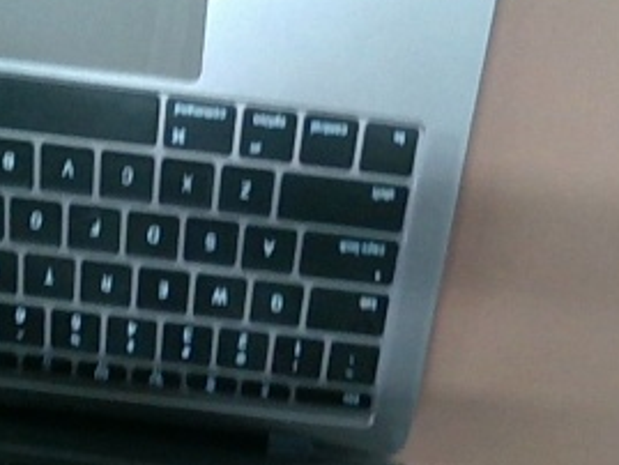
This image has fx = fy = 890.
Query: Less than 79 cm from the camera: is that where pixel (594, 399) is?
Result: Yes
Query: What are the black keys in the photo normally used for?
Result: Typing
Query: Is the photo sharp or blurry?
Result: Blurry
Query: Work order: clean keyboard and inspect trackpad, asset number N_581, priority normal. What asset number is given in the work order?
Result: The asset number is N_581.
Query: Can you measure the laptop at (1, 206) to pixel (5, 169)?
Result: Around 1.2 cm
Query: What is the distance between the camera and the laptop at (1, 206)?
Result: Around 28.3 cm
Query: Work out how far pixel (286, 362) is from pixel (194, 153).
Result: Around 7.7 cm
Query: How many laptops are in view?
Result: Just one
